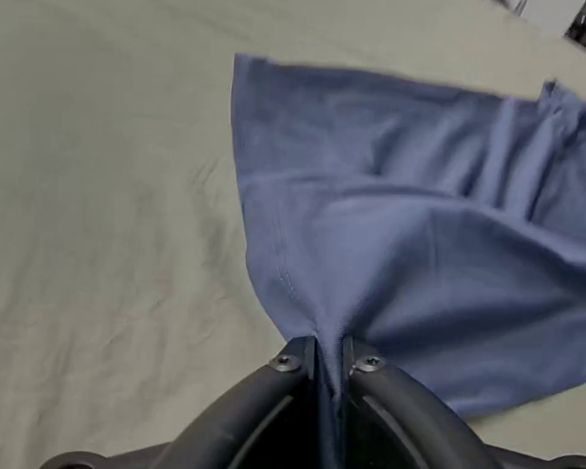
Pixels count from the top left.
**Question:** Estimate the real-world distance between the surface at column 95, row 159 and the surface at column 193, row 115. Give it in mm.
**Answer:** Around 82 mm.

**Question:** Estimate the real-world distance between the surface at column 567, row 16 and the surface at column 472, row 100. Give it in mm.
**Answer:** Around 2863 mm.

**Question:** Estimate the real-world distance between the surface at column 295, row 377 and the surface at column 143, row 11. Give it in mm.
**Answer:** Around 417 mm.

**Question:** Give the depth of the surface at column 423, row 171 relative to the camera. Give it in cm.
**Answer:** Close to 24.3 cm.

